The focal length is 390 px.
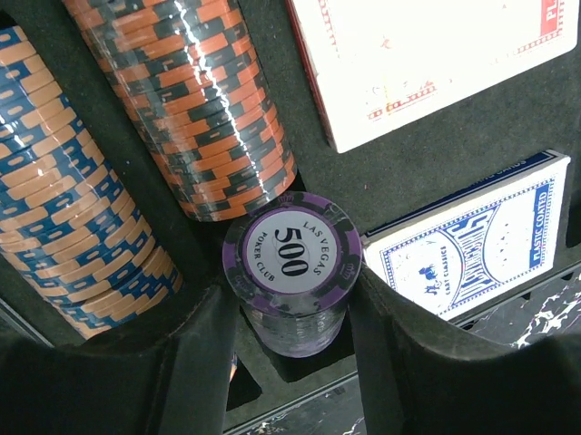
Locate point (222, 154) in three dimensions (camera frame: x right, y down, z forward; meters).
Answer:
(-0.018, -0.017, 0.104)

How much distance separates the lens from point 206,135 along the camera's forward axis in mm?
101

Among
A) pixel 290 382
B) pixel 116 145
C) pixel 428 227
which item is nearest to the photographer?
pixel 116 145

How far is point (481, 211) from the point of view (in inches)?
6.05

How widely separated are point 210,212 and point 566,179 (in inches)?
5.96

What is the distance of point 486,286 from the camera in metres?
0.180

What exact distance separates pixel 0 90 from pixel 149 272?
61 millimetres

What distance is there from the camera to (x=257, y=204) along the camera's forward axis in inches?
4.48

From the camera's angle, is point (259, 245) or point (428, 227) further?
point (428, 227)

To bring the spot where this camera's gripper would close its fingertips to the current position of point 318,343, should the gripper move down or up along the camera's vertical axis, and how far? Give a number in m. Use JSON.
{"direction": "down", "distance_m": 0.027}

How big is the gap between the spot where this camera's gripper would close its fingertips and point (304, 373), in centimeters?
6.8

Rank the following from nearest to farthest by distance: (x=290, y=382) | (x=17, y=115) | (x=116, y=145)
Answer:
(x=17, y=115)
(x=116, y=145)
(x=290, y=382)

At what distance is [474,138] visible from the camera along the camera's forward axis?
142mm

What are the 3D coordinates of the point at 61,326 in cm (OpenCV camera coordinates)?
(-7.9, 3.8, 13.7)

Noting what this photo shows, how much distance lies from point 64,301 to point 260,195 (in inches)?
2.57

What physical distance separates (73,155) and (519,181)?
0.153 meters

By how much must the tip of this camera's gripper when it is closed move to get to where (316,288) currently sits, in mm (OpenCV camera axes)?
(6, 1, -38)

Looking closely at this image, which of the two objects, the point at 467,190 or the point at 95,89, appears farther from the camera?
the point at 467,190

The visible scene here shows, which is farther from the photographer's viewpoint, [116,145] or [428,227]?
[428,227]

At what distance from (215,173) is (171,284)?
4.7cm

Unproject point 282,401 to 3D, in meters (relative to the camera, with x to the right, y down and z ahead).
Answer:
(-0.004, 0.091, 0.191)

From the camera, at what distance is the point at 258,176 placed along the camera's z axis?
110 millimetres

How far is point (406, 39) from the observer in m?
0.113

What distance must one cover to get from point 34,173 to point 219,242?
0.194 ft

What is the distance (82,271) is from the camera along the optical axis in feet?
0.361

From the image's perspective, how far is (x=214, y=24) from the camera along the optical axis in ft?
0.301

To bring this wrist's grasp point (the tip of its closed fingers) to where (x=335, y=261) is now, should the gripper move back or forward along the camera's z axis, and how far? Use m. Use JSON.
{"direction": "back", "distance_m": 0.036}
